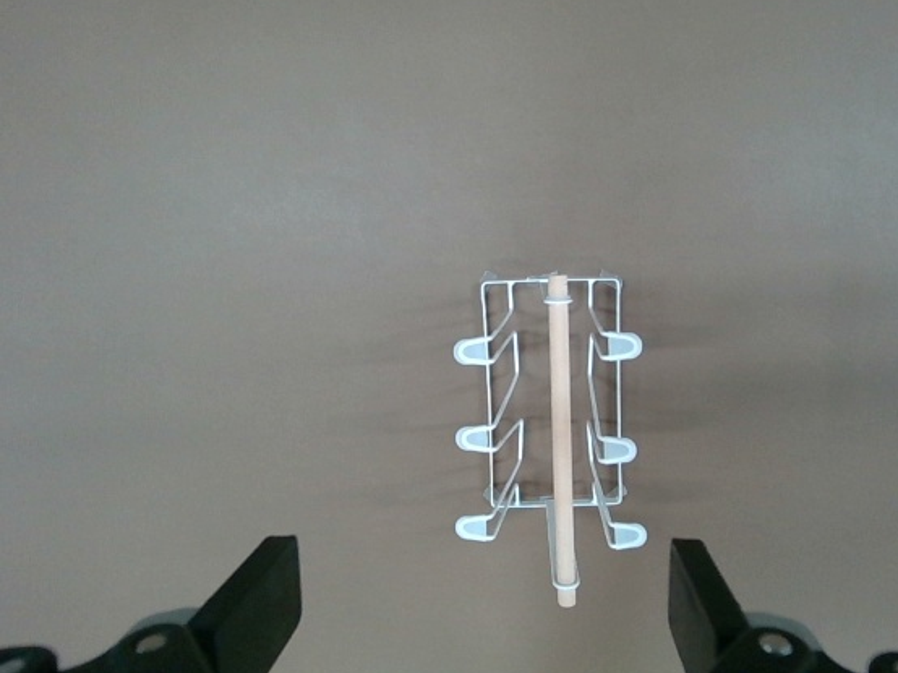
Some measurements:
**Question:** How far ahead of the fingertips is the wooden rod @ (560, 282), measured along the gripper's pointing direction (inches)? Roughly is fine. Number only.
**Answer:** 11

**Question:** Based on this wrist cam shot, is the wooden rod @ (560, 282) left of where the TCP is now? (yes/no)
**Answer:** no

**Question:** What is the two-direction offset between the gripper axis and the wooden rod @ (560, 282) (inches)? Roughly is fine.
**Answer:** 1 to the right, 3 up

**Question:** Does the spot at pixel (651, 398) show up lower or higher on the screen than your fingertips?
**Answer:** higher

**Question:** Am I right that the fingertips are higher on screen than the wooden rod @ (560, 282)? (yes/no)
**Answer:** no

